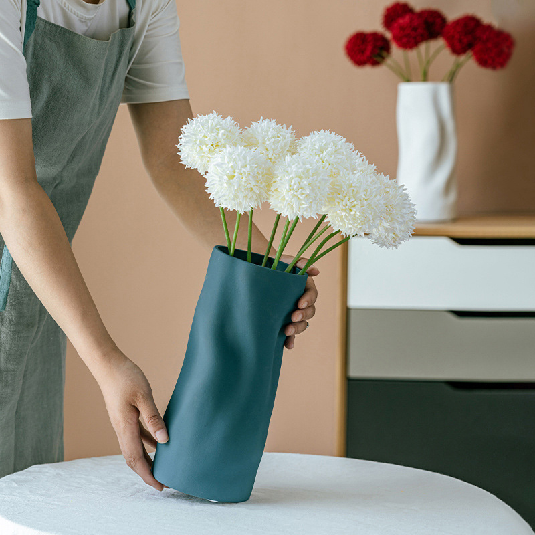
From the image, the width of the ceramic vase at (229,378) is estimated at 10 cm.
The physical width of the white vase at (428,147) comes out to 12 cm.
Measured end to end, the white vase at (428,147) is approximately 28 cm.
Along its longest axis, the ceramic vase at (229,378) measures 27 cm.
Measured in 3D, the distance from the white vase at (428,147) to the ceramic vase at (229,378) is 110 cm.
